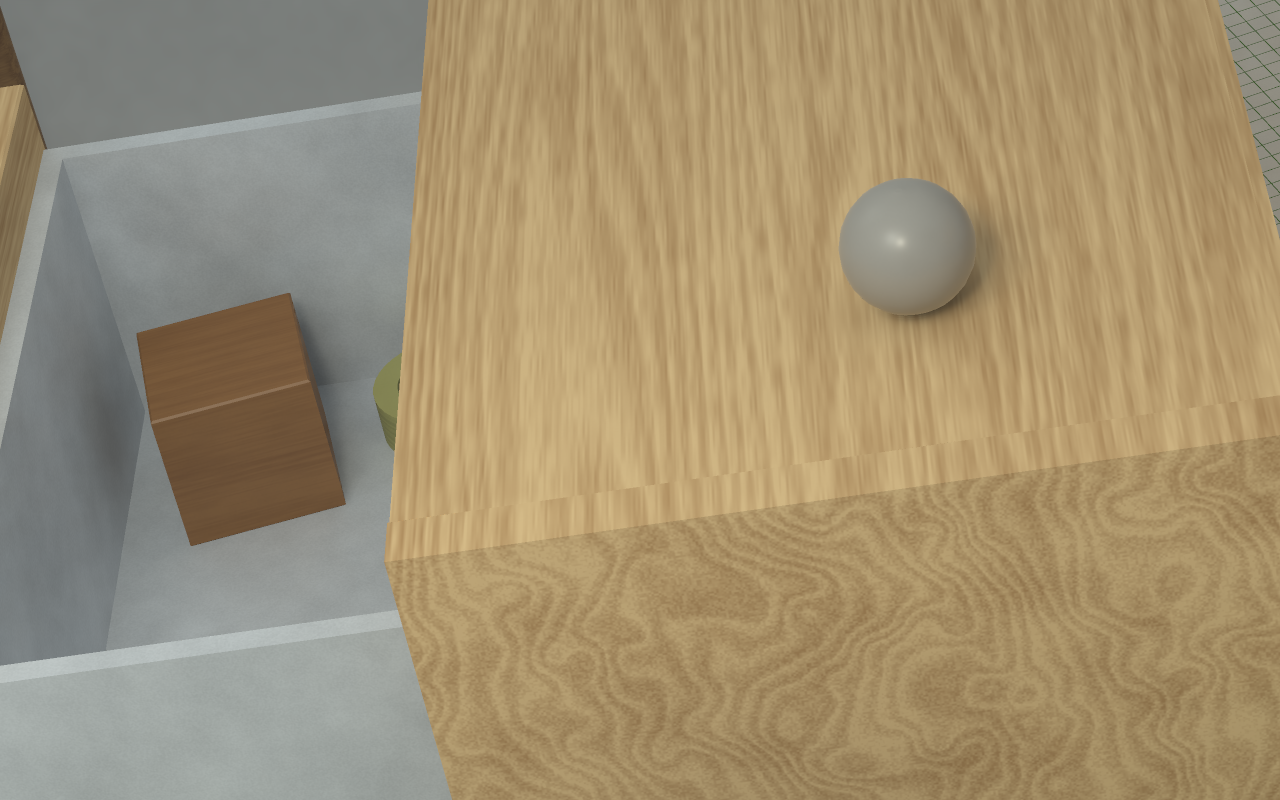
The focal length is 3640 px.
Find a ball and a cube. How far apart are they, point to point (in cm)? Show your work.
Ball: at (907, 246), depth ≈ 103.4 cm
Cube: at (239, 419), depth ≈ 127.5 cm
Difference in the image plane ≈ 22.2 cm
Depth difference = 127.5 − 103.4 = 24.1 cm
Total distance = √(difference in the image plane² + depth difference²) = √(22.2² + 24.1²) = 32.8 cm
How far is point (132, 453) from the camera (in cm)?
134.4
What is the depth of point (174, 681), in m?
1.076
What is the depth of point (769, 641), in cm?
103.1
